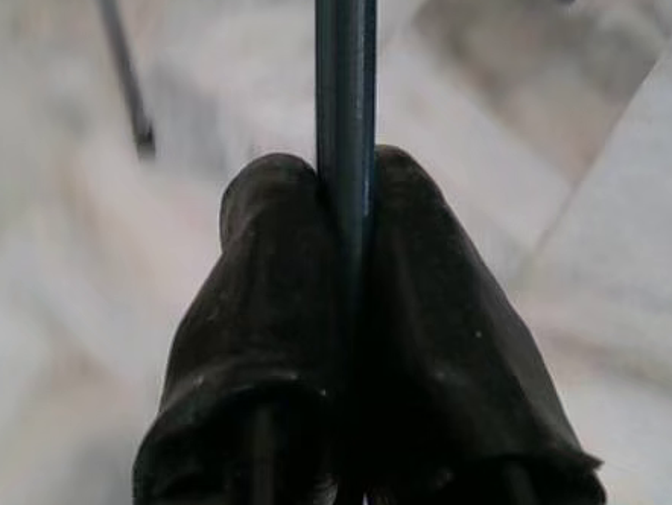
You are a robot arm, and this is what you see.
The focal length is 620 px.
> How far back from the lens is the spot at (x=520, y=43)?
approx. 87 centimetres
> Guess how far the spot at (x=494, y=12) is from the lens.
approx. 89 centimetres
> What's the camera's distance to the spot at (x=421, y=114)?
approx. 83 centimetres
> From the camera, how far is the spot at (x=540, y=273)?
approx. 77 centimetres
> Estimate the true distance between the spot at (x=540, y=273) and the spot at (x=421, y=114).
approx. 26 centimetres
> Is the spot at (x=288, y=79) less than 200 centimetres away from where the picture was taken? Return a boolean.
true
